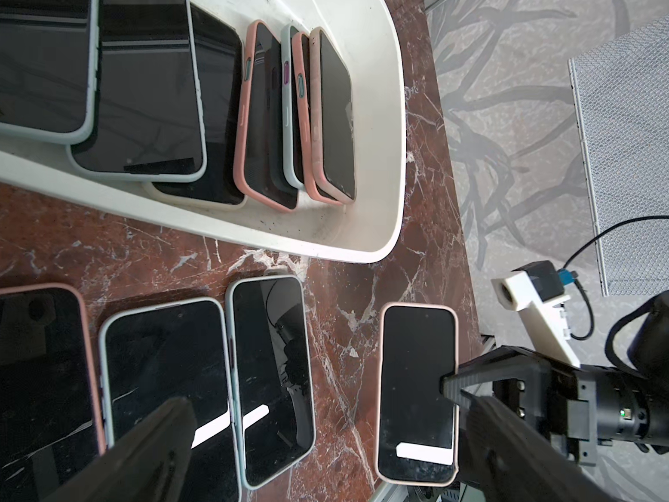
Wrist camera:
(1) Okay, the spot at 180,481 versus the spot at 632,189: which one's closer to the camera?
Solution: spot at 180,481
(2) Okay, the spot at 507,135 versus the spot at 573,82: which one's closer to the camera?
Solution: spot at 573,82
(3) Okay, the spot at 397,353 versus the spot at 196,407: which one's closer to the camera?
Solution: spot at 196,407
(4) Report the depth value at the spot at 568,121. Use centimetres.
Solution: 54.0
